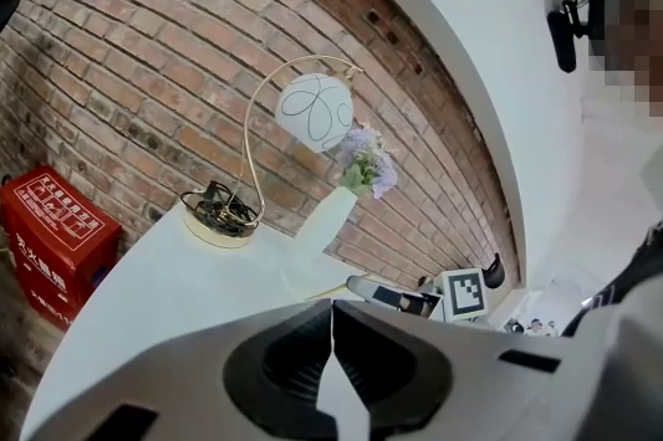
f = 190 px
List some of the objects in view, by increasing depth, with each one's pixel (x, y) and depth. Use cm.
1. table lamp: [316, 109], 25.1 cm
2. purple flower bouquet: [366, 159], 33.9 cm
3. white vase: [322, 225], 40.0 cm

